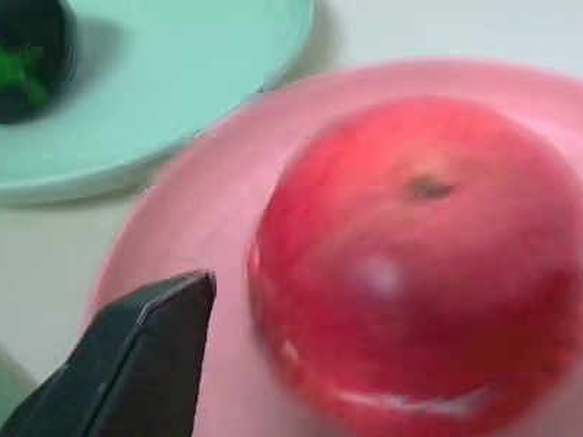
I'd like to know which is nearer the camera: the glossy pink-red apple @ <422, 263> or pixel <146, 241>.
the glossy pink-red apple @ <422, 263>
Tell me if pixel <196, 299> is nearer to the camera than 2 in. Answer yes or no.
no
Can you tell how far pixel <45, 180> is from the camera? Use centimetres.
about 19.1 cm
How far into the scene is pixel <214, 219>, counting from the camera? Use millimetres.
about 186 mm
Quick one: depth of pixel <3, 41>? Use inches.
about 8.3 in
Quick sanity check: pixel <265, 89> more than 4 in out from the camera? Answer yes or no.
yes
